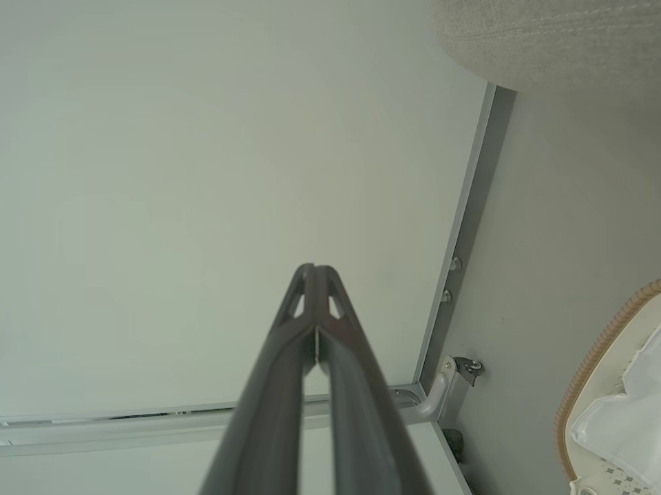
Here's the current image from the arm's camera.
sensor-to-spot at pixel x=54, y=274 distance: 63.3 cm.
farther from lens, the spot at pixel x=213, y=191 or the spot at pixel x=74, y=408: The spot at pixel x=74, y=408.
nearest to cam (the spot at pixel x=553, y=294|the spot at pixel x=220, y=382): The spot at pixel x=553, y=294.
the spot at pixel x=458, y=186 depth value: 69.0 cm.
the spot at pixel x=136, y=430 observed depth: 82.4 cm.
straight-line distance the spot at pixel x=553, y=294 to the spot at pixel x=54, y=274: 91.9 cm.
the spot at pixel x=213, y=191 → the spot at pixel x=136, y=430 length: 67.5 cm.
